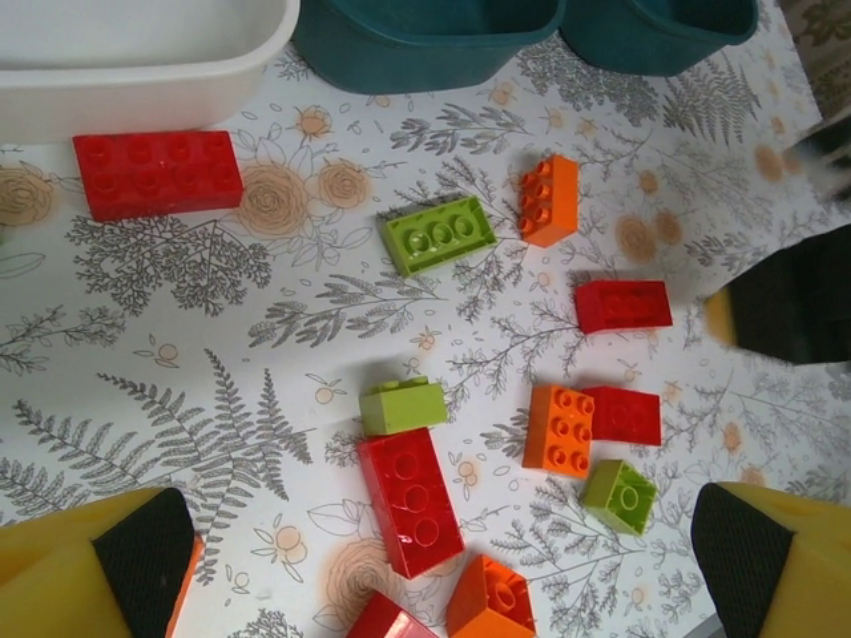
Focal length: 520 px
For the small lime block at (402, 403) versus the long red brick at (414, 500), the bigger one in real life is the long red brick.
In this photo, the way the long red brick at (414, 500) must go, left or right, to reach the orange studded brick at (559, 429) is right.
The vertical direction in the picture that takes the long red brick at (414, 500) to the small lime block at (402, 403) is up.
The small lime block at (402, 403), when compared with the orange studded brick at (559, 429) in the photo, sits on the left.
